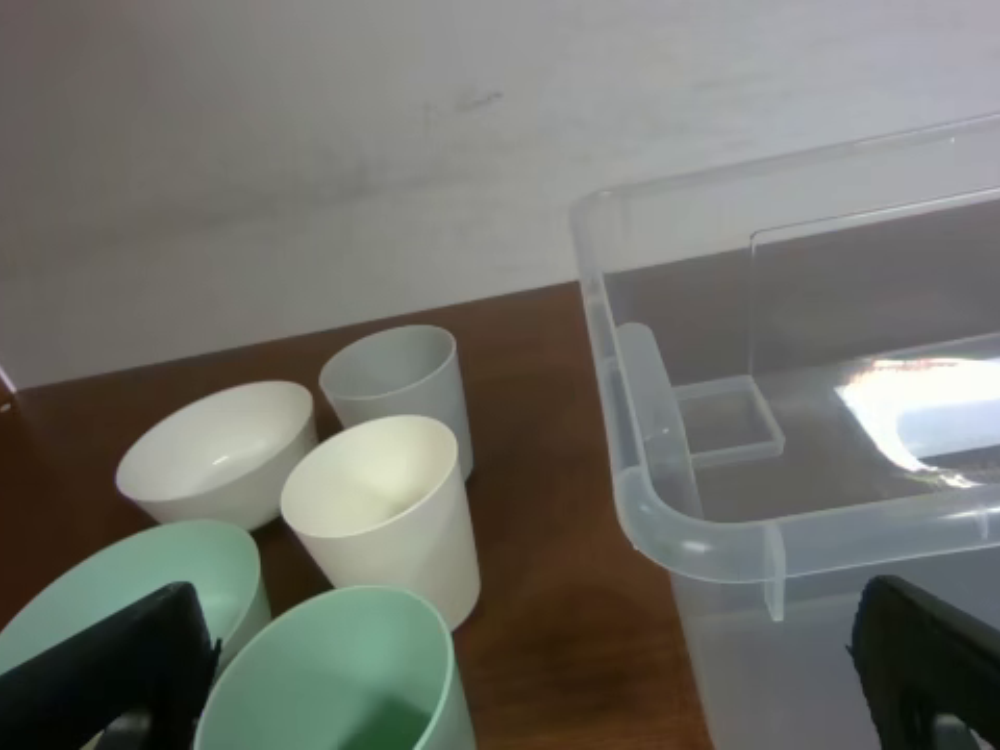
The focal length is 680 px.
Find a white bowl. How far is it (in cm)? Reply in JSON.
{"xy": [207, 467], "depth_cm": 45.0}
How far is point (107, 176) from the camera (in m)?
0.600
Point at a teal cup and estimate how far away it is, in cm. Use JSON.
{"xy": [340, 684], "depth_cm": 23.7}
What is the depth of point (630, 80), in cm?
55.2
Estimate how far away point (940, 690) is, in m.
0.077
